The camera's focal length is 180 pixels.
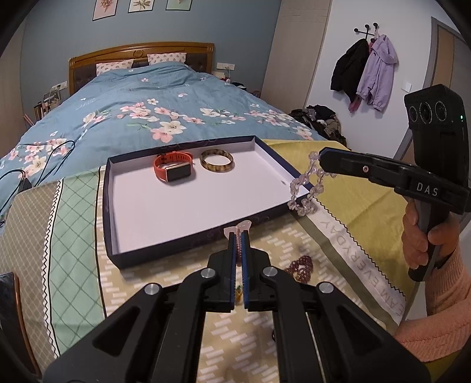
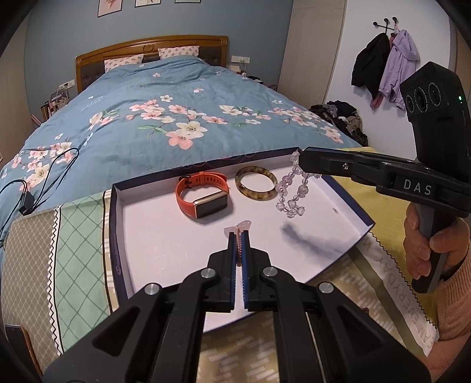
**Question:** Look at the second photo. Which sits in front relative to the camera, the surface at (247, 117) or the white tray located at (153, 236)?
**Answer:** the white tray located at (153, 236)

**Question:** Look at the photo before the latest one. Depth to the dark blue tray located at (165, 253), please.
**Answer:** 7 inches

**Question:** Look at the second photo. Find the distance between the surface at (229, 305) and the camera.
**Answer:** 3 inches

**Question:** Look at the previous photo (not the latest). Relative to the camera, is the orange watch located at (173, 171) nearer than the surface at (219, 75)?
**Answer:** yes

